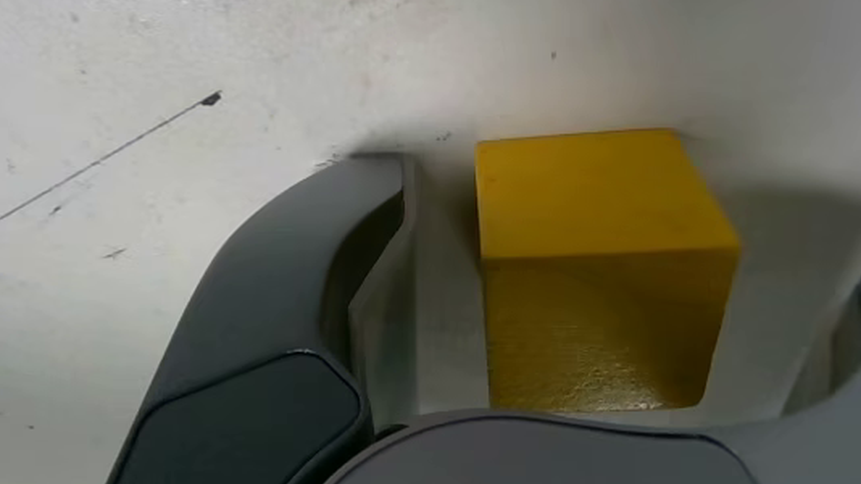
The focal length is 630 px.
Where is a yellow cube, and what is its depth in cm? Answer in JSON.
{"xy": [603, 270], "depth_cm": 9.9}
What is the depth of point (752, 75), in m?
0.120
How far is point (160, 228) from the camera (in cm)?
14.9
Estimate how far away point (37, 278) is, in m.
0.160
